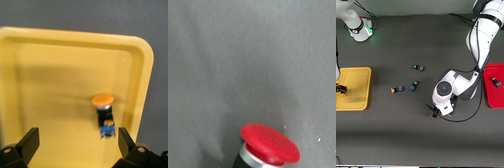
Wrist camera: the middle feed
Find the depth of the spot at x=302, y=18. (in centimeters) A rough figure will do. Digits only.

18

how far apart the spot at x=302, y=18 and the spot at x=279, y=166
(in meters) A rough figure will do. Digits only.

0.09

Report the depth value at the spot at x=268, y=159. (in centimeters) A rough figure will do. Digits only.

16

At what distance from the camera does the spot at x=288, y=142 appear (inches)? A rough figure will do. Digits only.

7

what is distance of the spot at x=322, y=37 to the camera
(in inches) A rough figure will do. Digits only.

7

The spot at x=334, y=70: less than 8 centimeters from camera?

no

